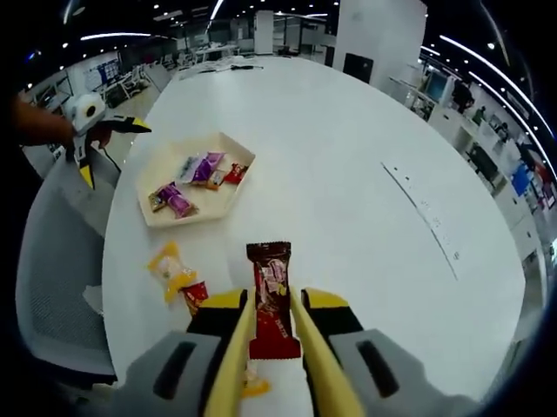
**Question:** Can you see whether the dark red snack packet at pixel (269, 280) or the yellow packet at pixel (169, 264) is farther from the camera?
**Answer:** The yellow packet is more distant.

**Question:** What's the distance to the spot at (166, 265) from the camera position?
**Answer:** That's 18.7cm.

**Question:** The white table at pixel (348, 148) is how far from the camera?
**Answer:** About 37.0cm from the camera.

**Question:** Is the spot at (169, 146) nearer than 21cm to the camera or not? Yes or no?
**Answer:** no

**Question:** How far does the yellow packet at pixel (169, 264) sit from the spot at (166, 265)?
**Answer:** It comes to 0.4cm.

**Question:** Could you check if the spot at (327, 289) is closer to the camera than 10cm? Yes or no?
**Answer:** no

